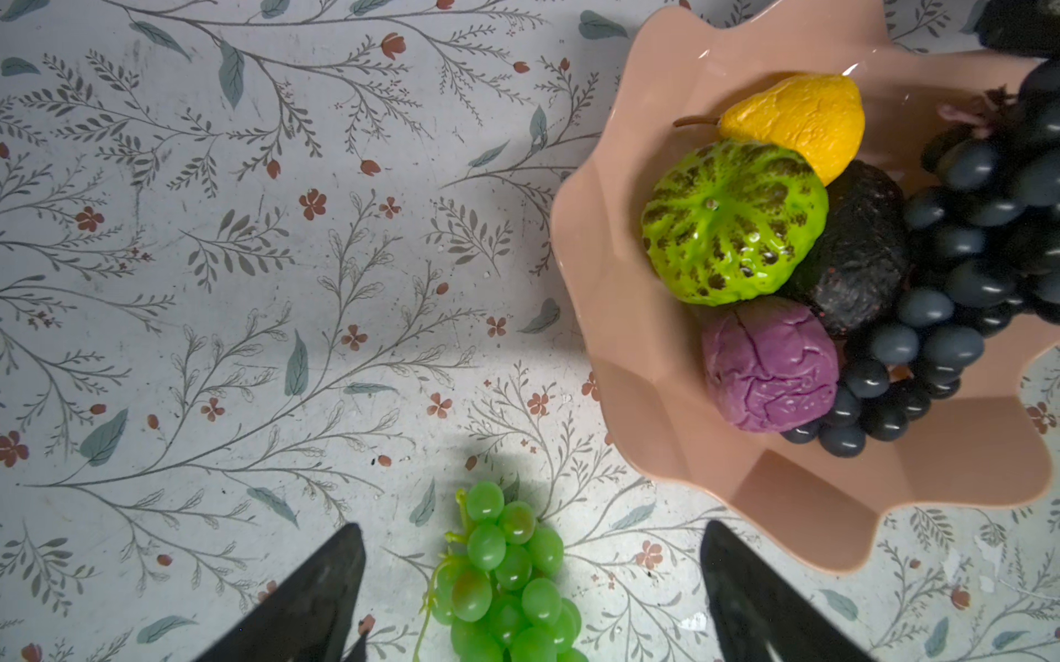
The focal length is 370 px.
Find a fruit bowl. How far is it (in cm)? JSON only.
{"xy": [969, 456], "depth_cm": 17.3}
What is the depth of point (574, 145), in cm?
23.2
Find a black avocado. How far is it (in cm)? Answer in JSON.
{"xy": [848, 277], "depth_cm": 17.4}
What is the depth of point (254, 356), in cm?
21.5
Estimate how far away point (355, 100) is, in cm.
22.8
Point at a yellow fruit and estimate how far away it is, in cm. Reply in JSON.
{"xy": [807, 116], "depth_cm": 17.1}
